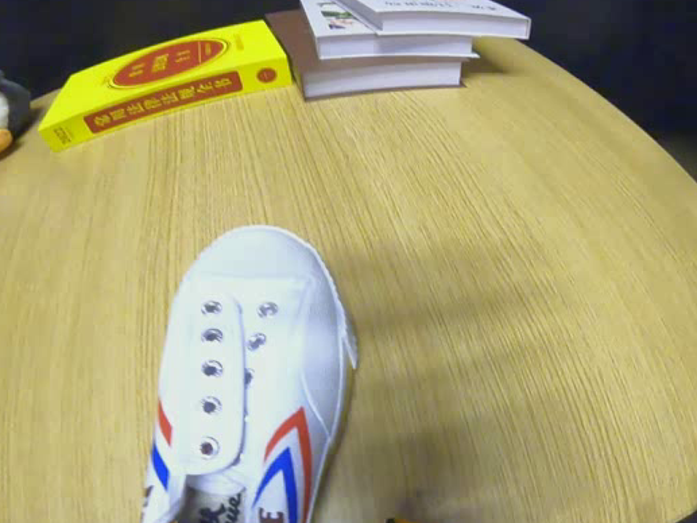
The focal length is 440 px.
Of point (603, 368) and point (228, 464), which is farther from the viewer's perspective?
point (603, 368)

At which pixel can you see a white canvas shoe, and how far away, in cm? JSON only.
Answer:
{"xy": [252, 390], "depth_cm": 15.8}

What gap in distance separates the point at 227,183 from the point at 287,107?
119mm

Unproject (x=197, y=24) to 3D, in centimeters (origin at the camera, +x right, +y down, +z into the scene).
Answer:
(-20.3, -43.5, 56.5)

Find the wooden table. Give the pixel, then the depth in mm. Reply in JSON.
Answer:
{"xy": [549, 322], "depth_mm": 227}

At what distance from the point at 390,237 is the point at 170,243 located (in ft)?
0.47

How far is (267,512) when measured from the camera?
0.13 metres

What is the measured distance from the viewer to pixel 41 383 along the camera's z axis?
21.2 centimetres

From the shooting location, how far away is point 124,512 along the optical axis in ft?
0.53

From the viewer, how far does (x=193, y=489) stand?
0.429 feet

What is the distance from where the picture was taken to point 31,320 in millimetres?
244

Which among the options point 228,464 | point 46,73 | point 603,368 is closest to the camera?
point 228,464

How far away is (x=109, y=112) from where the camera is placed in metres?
0.37

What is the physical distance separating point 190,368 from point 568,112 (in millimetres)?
399

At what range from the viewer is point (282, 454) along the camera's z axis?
140 millimetres

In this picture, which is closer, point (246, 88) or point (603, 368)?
point (603, 368)

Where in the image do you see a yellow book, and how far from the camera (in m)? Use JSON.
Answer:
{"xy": [165, 82], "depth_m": 0.372}

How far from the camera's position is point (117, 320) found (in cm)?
24.1

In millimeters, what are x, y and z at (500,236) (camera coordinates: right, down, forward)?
(95, -21, 267)

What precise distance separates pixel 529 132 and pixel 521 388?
0.811 ft
